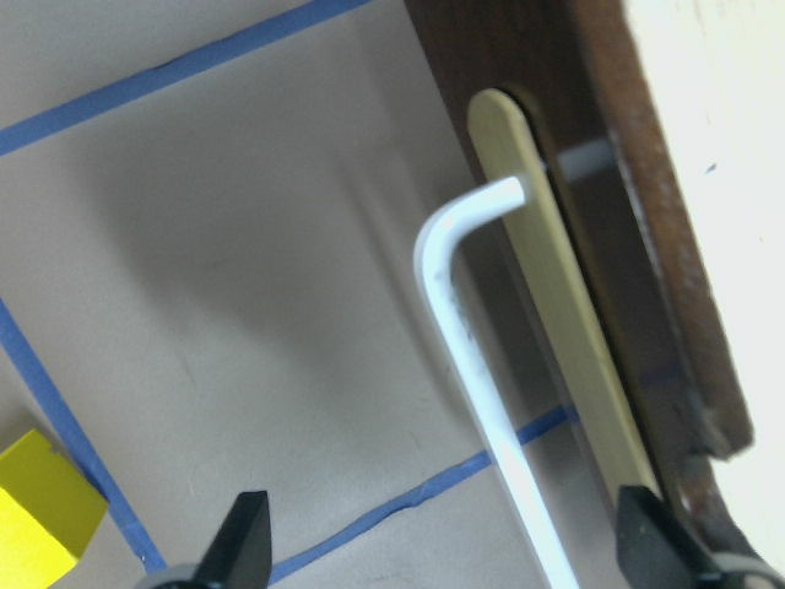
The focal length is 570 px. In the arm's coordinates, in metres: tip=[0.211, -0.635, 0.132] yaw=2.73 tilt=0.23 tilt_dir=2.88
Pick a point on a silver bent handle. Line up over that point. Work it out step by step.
Silver bent handle: pixel (492, 201)
Where the gripper would land: (363, 389)
Error right in the picture: about 0.010 m
Error up in the picture: about 0.082 m
Picture right, in the arm's axes = (cos(yaw), sin(yaw)) = (cos(2.73), sin(2.73)) = (-0.916, 0.400)
Picture up, in the arm's axes = (-sin(yaw), cos(yaw)) = (-0.400, -0.916)
Move = error right * picture right + error up * picture up = 0.010 * (-0.916, 0.400) + 0.082 * (-0.400, -0.916) = (-0.042, -0.071) m
New position = tip + move = (0.211, -0.635) + (-0.042, -0.071) = (0.169, -0.706) m
Distance to move = sqrt((-0.042)^2 + (-0.071)^2) = 0.082 m
Lined up before moving (within 0.02 m)? 0.082 >= 0.02, so no
